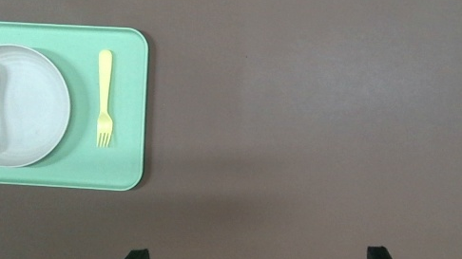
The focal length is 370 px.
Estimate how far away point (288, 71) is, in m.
0.597
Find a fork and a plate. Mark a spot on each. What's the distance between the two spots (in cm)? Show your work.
Fork: pixel (105, 120), depth ≈ 60.1 cm
Plate: pixel (30, 106), depth ≈ 60.2 cm
Offset in the image plane ≈ 12.7 cm
Depth offset = 60.2 − 60.1 = 0.1 cm
Straight-line distance = √(offset in the image plane² + depth offset²) = √(12.7² + 0.1²) = 12.7 cm
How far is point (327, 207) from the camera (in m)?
0.601
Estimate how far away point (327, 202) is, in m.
0.601
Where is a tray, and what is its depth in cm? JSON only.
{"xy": [77, 165], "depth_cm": 60.4}
